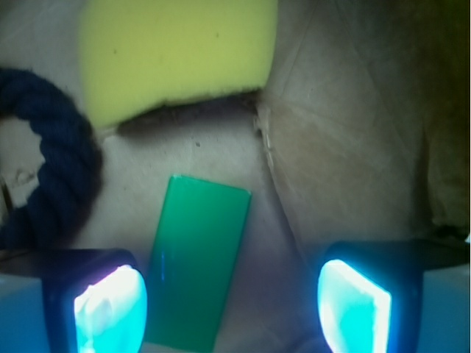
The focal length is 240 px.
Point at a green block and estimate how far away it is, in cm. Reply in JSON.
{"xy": [203, 216], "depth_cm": 8.3}
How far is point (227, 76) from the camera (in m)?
0.061
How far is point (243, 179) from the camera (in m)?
0.096
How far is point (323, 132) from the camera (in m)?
0.094
